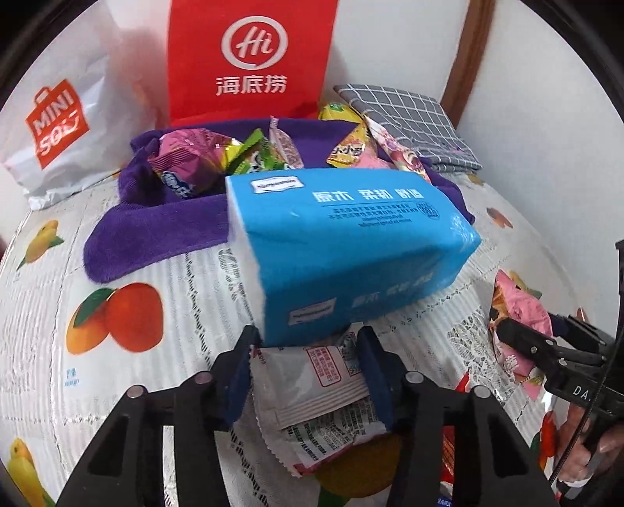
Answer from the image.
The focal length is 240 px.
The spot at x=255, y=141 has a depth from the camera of 6.3 in.
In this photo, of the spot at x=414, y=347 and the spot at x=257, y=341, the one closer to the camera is the spot at x=257, y=341.
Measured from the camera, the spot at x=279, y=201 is 4.4 in away.
